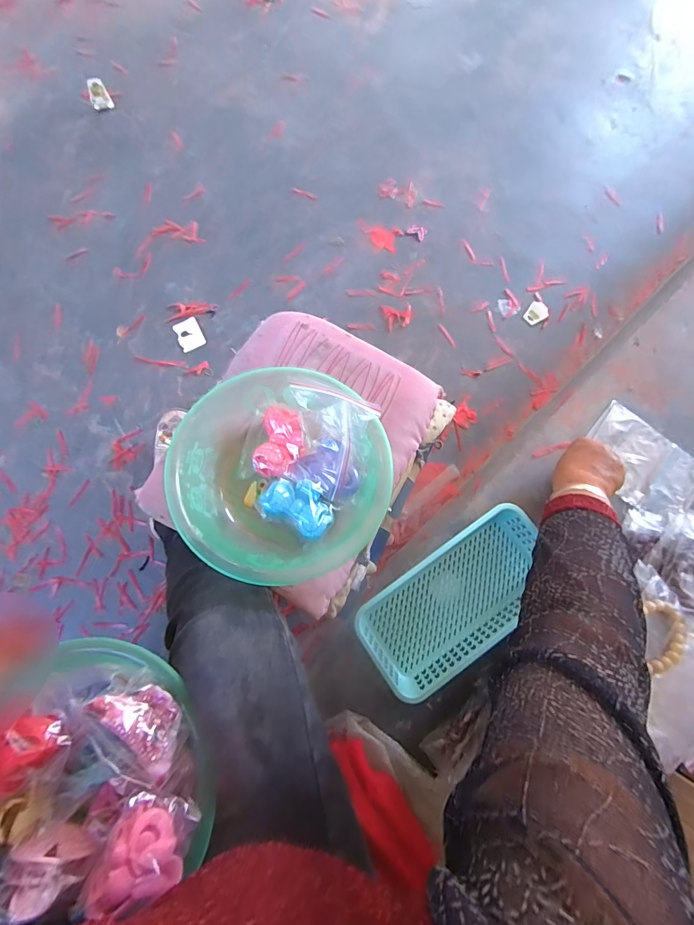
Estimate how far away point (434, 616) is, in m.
0.503
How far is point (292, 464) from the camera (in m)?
0.418
